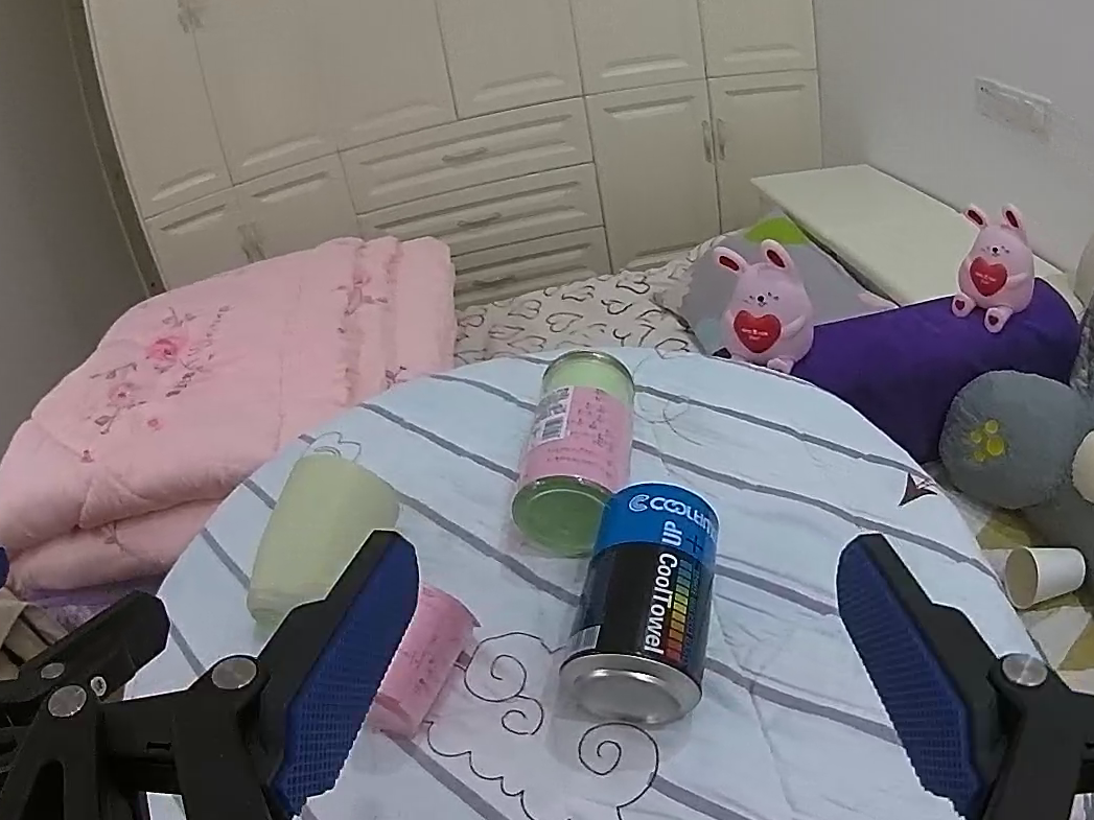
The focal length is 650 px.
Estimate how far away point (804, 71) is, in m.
1.937
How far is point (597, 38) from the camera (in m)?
1.792
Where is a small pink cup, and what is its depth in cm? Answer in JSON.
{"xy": [441, 627], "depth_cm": 29.5}
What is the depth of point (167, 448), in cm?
81.3
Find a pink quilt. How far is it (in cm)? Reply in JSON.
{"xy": [215, 372], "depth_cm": 101.8}
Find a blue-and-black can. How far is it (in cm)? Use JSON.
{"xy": [633, 660], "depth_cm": 25.2}
